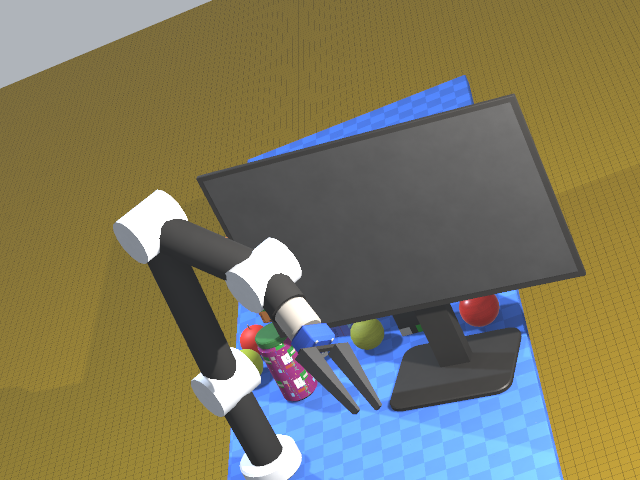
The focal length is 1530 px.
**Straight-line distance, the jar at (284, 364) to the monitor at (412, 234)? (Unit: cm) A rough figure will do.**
It comes to 38 cm.

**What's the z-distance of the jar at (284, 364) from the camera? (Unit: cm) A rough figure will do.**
That's 268 cm.

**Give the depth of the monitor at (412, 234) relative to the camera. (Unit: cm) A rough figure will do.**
246 cm, roughly.

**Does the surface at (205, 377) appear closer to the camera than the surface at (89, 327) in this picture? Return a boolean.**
True

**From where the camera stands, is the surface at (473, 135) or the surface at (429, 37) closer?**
Closer: the surface at (473, 135)

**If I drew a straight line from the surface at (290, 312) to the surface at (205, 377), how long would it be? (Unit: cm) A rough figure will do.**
I'd say 31 cm.

